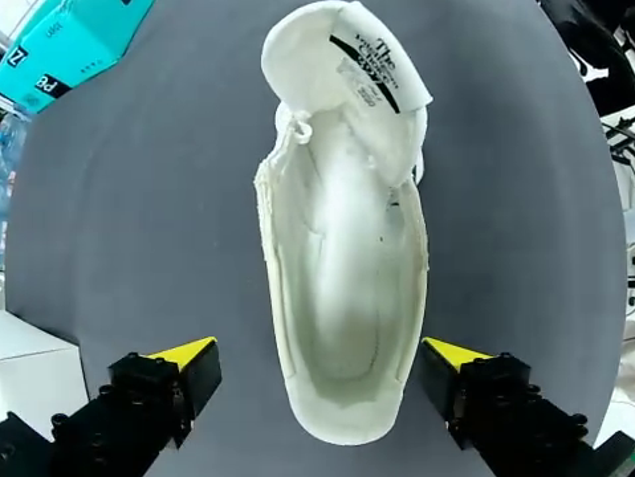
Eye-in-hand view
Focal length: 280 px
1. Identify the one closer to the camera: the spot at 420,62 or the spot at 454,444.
The spot at 454,444, it seems.
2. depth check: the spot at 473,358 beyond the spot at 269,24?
nope
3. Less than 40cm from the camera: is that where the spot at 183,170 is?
yep
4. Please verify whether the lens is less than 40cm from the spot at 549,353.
yep
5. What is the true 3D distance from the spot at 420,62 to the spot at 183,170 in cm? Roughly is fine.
Best guess: 26cm.
